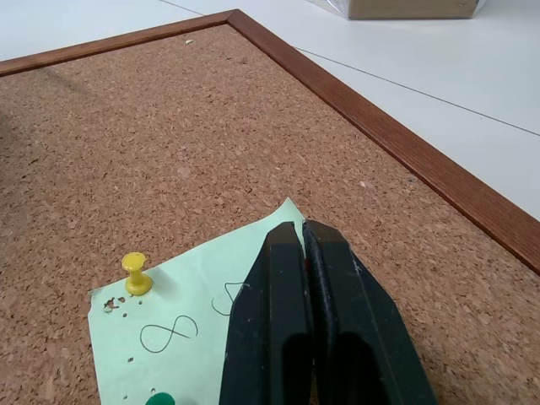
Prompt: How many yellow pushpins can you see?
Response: One

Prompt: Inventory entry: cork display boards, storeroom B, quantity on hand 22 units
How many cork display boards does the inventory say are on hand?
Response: The inventory lists 22 units on hand.

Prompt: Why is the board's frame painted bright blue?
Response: It isn't blue; it's brown wood.

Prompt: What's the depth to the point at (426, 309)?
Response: ~9.7 cm.

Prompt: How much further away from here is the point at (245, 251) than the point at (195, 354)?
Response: ~2.1 cm.

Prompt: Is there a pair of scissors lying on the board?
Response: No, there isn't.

